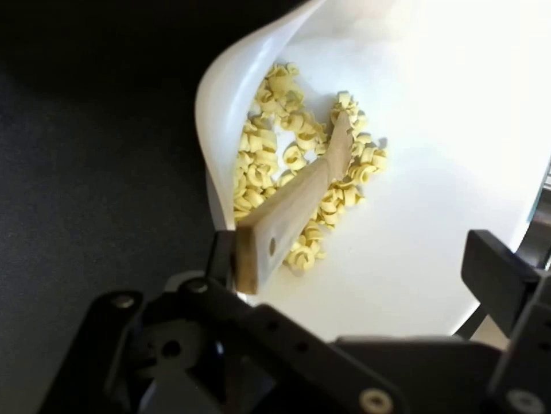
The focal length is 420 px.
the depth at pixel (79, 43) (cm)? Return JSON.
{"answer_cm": 26.6}
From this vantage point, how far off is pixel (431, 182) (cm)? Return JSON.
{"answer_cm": 39.0}
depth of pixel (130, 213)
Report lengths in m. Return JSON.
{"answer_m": 0.322}
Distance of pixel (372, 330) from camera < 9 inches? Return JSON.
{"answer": false}
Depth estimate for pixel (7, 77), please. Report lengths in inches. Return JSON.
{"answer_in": 9.8}
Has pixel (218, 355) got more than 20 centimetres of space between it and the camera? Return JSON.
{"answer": false}
